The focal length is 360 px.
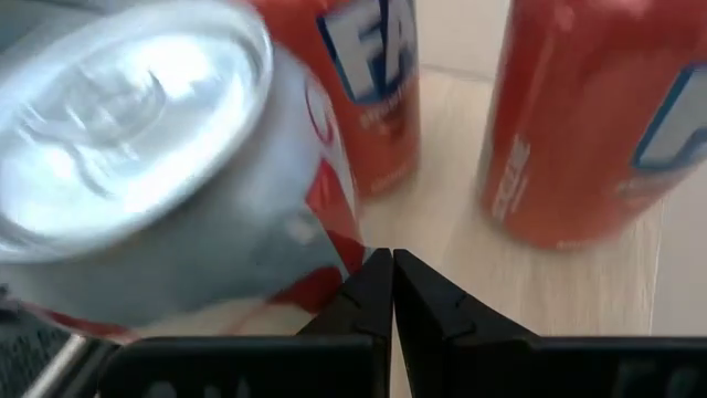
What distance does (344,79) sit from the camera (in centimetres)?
10.9

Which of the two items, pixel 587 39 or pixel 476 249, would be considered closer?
pixel 587 39

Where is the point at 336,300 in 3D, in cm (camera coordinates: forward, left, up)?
(7.2, 0.4, -1.9)

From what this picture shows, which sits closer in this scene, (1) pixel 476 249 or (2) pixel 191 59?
(2) pixel 191 59

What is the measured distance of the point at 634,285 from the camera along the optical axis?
140mm

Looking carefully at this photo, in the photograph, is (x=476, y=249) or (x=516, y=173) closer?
(x=516, y=173)

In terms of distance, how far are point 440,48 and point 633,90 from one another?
0.817ft

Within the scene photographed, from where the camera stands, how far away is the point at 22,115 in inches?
3.32

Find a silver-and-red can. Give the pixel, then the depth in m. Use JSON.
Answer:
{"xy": [166, 166], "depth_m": 0.075}

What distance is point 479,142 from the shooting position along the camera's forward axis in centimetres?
18.2

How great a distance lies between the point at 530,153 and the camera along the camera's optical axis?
0.353 feet

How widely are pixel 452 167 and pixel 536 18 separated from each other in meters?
0.10

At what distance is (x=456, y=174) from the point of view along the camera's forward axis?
0.17m

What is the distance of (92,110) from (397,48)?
0.08m

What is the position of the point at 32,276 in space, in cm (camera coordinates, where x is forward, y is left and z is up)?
(7.2, 6.6, -1.5)

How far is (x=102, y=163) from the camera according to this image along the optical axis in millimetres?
79

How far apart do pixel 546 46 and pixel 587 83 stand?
12 mm

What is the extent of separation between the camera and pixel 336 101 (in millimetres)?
116
